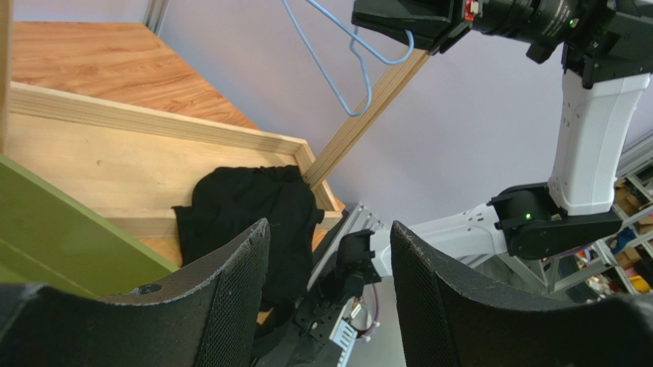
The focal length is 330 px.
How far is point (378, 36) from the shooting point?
0.680 m

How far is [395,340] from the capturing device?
0.649m

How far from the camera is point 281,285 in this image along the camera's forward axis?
56.7cm

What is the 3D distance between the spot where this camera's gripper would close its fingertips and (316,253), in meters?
0.548

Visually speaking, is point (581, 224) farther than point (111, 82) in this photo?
No

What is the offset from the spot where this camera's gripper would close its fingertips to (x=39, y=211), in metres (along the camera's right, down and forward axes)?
(-0.273, 0.005, 0.159)

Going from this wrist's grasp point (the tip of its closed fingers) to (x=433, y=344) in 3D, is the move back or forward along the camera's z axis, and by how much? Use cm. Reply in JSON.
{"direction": "back", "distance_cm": 6.5}

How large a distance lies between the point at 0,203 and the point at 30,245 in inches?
1.97

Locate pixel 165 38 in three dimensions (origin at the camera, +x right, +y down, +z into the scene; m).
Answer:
(-0.443, -0.396, 0.879)

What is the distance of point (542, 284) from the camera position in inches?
100.72

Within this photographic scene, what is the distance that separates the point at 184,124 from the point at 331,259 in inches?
15.69

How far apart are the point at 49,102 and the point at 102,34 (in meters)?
0.322

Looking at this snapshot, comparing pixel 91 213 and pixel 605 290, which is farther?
pixel 605 290

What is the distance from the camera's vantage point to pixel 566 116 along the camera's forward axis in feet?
1.227

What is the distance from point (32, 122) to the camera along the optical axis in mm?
500

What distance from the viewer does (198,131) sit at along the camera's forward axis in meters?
0.663

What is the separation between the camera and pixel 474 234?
1.516ft

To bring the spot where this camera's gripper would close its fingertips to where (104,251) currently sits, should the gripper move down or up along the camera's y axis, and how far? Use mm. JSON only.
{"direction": "down", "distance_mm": 44}

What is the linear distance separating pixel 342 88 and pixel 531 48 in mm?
467

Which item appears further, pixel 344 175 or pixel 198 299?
pixel 344 175

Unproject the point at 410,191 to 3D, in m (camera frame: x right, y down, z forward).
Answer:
(0.196, 0.011, 0.820)

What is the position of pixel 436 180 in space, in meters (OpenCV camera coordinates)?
(0.249, -0.014, 0.783)

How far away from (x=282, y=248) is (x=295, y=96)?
397mm

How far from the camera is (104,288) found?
13.59 inches

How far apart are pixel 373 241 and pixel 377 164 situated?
32.1 cm

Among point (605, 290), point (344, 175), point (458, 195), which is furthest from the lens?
point (605, 290)

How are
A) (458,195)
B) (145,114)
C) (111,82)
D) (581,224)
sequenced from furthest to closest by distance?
(458,195) → (111,82) → (145,114) → (581,224)
